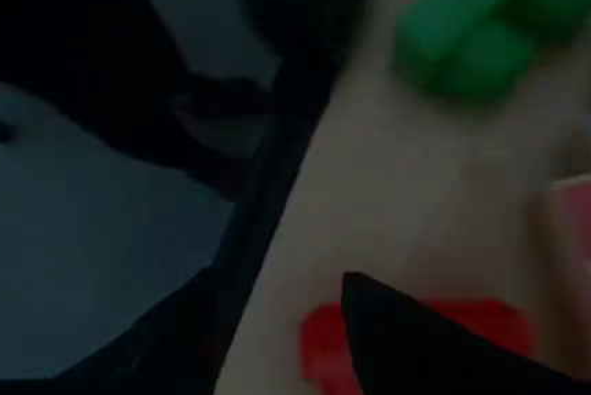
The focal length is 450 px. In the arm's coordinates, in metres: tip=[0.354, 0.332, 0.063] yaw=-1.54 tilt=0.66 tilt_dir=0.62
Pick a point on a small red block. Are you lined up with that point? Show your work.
Small red block: pixel (323, 361)
Going straight down, the gripper lands at: (342, 286)
Offset right in the image: about 0.000 m
Offset up in the image: about -0.023 m
Image right, in the arm's axes = (cos(yaw), sin(yaw)) = (cos(-1.54), sin(-1.54)) = (0.031, -1.000)
Image up, in the arm's axes = (-sin(yaw), cos(yaw)) = (1.000, 0.031)
Move = offset right * image right + offset up * image up = 0.000 * (0.031, -1.000) + (-0.023) * (1.000, 0.031) = (-0.023, -0.001) m
New position = tip + move = (0.354, 0.332) + (-0.023, -0.001) = (0.331, 0.331) m
Length of the move = sqrt((-0.023)^2 + (-0.001)^2) = 0.023 m
Lined up (within 0.02 m)? 0.023 >= 0.02, so no
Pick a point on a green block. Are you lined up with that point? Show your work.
Green block: pixel (483, 22)
Going straight down, the gripper lands at: (342, 286)
Offset right in the image: about 0.052 m
Offset up in the image: about 0.080 m
Image right, in the arm's axes = (cos(yaw), sin(yaw)) = (cos(-1.54), sin(-1.54)) = (0.031, -1.000)
Image up, in the arm's axes = (-sin(yaw), cos(yaw)) = (1.000, 0.031)
Move = offset right * image right + offset up * image up = 0.052 * (0.031, -1.000) + 0.080 * (1.000, 0.031) = (0.082, -0.050) m
New position = tip + move = (0.354, 0.332) + (0.082, -0.050) = (0.436, 0.282) m
Length of the move = sqrt(0.082^2 + (-0.050)^2) = 0.096 m
Lined up (within 0.02 m)? 0.096 >= 0.02, so no
